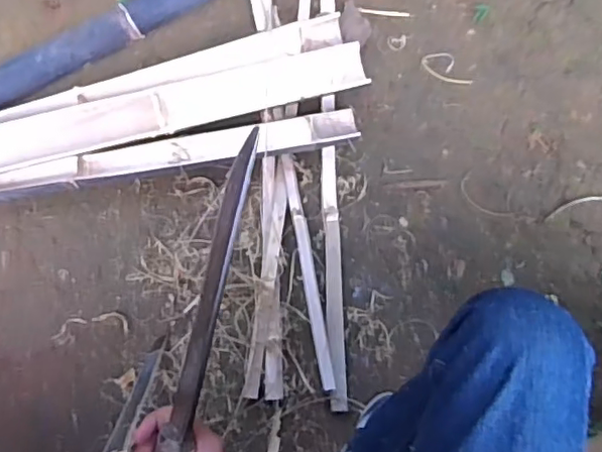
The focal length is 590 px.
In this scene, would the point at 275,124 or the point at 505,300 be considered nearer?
the point at 505,300

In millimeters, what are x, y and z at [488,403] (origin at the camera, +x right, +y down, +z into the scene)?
(145, 136, 468)

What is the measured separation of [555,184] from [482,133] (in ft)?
0.590

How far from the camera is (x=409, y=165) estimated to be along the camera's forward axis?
3.970 feet

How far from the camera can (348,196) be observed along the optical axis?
3.884 feet

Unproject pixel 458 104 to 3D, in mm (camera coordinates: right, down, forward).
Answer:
(339, -263, 1262)

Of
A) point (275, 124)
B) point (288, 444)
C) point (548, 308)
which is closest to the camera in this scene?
point (548, 308)

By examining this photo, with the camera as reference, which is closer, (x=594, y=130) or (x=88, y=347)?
(x=88, y=347)

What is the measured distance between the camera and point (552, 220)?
1.182 meters

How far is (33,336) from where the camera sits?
3.710 feet

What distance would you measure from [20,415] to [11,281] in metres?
0.253

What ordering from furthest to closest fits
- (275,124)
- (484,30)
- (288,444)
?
(484,30) > (275,124) > (288,444)

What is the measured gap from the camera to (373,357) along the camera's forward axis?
1097 mm

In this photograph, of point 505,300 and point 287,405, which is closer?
point 505,300

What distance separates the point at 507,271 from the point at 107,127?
84.0 cm

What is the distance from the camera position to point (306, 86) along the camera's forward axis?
119.3 centimetres

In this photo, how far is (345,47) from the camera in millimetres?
1206

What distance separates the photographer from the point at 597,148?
125.0cm

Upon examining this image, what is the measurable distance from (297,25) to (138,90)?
0.356m

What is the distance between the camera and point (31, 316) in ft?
3.742

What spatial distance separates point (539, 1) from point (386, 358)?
89.7 centimetres

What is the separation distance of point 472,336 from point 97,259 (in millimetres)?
863

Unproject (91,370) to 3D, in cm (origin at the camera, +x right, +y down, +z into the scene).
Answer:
(-38.0, 26.0, 109.3)
